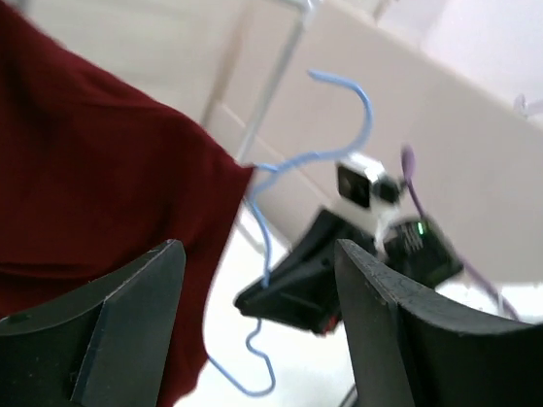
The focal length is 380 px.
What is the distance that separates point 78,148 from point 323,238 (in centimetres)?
20.8

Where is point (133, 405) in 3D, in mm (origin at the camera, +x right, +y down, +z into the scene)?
(-36, 52, 97)

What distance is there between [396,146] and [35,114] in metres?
0.707

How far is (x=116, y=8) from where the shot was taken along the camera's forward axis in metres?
0.685

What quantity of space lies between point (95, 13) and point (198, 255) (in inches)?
24.10

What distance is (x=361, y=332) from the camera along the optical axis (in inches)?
4.27

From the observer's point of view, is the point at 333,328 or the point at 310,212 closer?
the point at 333,328

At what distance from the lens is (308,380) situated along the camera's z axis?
68.4 cm

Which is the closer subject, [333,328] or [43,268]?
[43,268]

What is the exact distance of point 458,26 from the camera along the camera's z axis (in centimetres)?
175.9

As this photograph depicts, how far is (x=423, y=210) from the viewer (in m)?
0.795

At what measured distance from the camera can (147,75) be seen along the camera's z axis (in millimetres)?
837

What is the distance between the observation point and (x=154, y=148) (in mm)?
255

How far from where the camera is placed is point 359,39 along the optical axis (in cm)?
80.1

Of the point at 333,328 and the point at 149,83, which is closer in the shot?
the point at 333,328

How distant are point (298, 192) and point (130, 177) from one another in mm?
731

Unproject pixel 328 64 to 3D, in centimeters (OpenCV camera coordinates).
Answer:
(12.9, -31.2, 85.3)

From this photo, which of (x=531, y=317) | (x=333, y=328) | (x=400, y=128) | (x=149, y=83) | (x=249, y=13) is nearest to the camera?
(x=333, y=328)

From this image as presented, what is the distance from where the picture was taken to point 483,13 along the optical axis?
1701 millimetres

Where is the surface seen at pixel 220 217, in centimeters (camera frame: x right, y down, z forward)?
(-3.5, 0.9, 25.6)

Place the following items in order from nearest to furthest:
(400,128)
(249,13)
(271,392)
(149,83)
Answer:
(271,392) < (400,128) < (149,83) < (249,13)

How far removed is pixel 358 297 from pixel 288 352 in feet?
2.140

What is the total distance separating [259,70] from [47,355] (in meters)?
0.971
